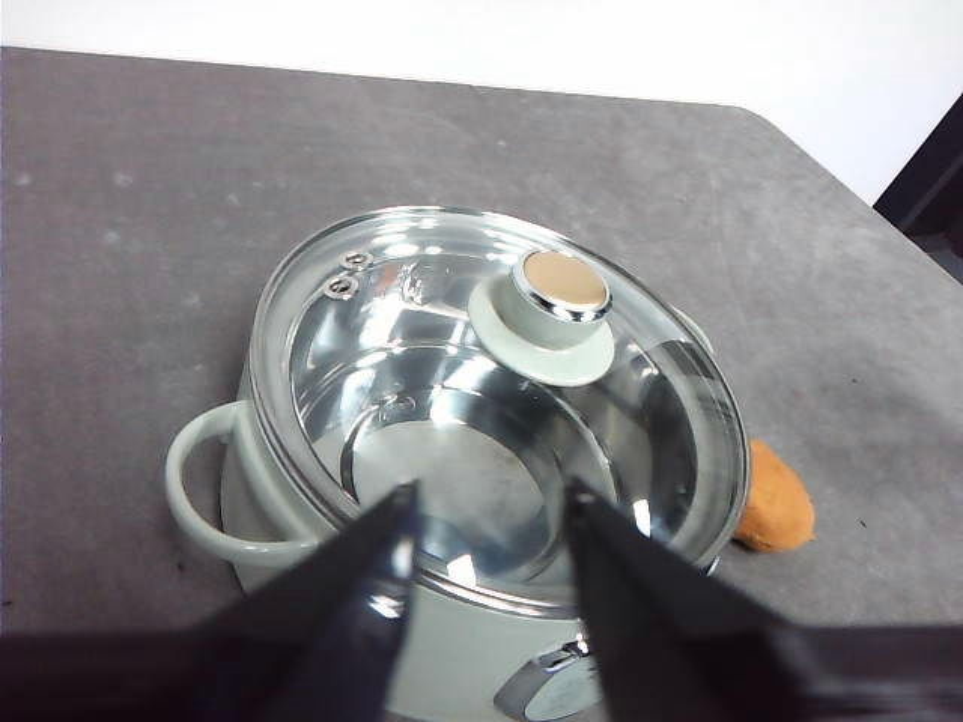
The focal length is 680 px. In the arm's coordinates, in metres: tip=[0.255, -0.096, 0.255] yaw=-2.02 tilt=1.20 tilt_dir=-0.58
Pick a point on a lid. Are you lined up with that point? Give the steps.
Lid: pixel (453, 363)
Spot straight below the gripper: below the image
Offset right in the image ≈ 0.030 m
Offset up in the image ≈ 0.230 m
Image right, in the arm's axes = (cos(yaw), sin(yaw)) = (cos(-2.02), sin(-2.02)) = (-0.434, -0.901)
Image up, in the arm's axes = (-sin(yaw), cos(yaw)) = (0.901, -0.434)
Move = offset right * image right + offset up * image up = 0.030 * (-0.434, -0.901) + 0.230 * (0.901, -0.434) = (0.194, -0.127) m
New position = tip + move = (0.255, -0.096) + (0.194, -0.127) = (0.449, -0.223) m
Length of the move = sqrt(0.194^2 + (-0.127)^2) = 0.232 m
Lined up (within 0.02 m)? 0.232 >= 0.02, so no
